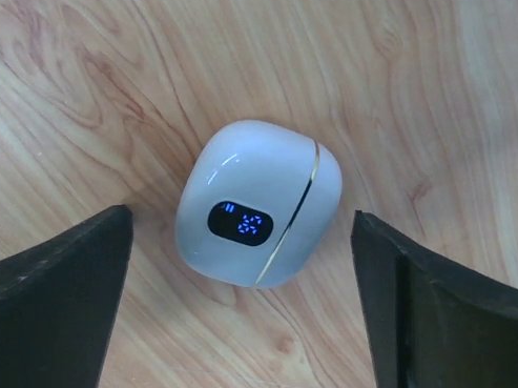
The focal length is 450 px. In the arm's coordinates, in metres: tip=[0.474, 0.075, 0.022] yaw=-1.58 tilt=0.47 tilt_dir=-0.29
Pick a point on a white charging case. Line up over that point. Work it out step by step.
White charging case: pixel (263, 189)
Spot straight below the gripper: (239, 221)
Offset right in the image ≈ 0.006 m
Offset up in the image ≈ 0.019 m
Image right, in the arm's axes = (cos(yaw), sin(yaw)) = (cos(-1.58), sin(-1.58)) = (-0.009, -1.000)
Image up, in the arm's axes = (-sin(yaw), cos(yaw)) = (1.000, -0.009)
Move = offset right * image right + offset up * image up = 0.006 * (-0.009, -1.000) + 0.019 * (1.000, -0.009) = (0.019, -0.006) m
Target = tip + move = (0.474, 0.075) + (0.019, -0.006) = (0.493, 0.069) m
Distance to move = sqrt(0.019^2 + (-0.006)^2) = 0.01992 m
Lined up already (within 0.02 m)? 0.01992 < 0.02, so yes
